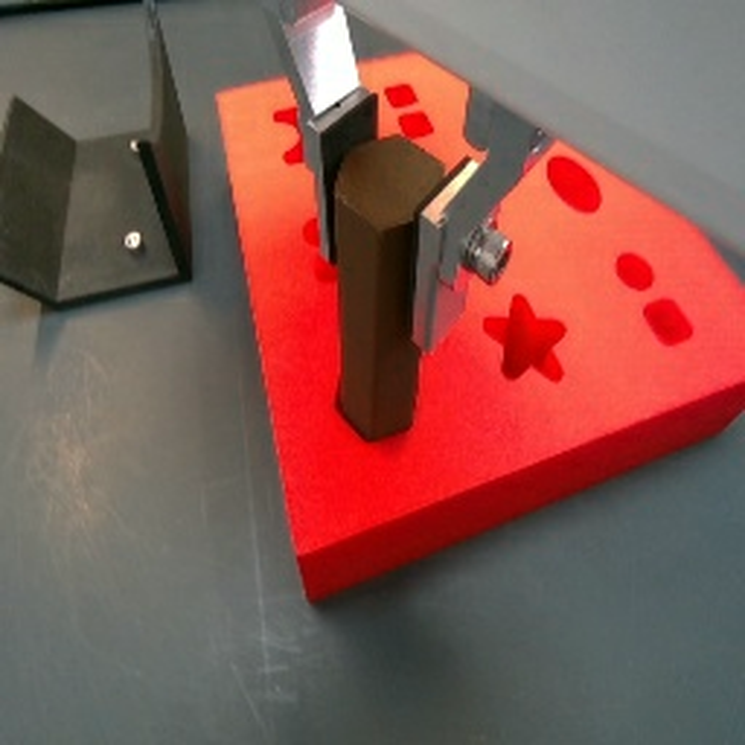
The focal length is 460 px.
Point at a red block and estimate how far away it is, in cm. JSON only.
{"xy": [612, 339], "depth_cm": 19.7}
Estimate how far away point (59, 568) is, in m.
0.196
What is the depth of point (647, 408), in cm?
18.2
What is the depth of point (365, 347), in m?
0.145
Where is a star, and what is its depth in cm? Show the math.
Location: (528, 339)
Opposite edges: (496, 337), (560, 337)
Size in the image = 560 − 496 = 64 px
Real size ≈ 2.9 cm
Depth = focal length × real size ÷ size in the image = 460 × 2.9 ÷ 64 = 20.8 cm
